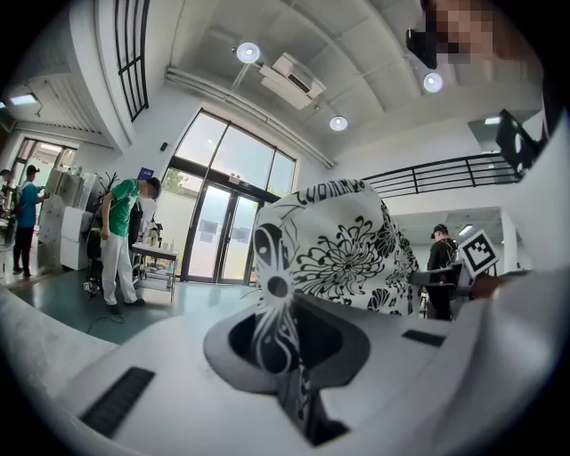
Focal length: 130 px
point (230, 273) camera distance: 126 in
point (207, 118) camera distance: 114 in
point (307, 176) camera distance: 187 in
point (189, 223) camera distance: 106 in
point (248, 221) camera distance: 141 in
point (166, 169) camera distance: 91 in
